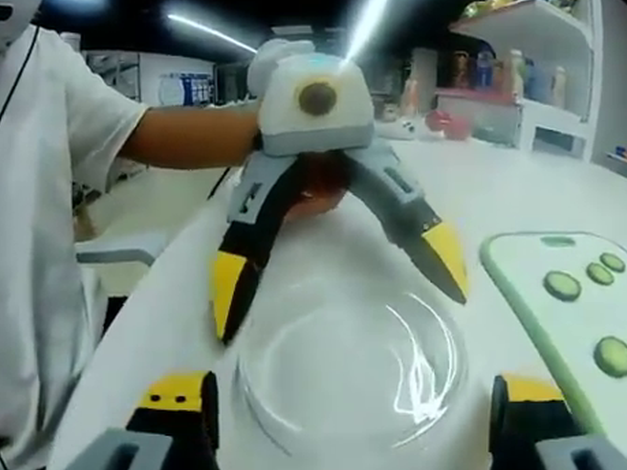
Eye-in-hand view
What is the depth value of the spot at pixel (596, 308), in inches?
4.8
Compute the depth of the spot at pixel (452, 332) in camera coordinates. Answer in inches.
5.6
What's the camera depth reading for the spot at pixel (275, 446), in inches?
3.7
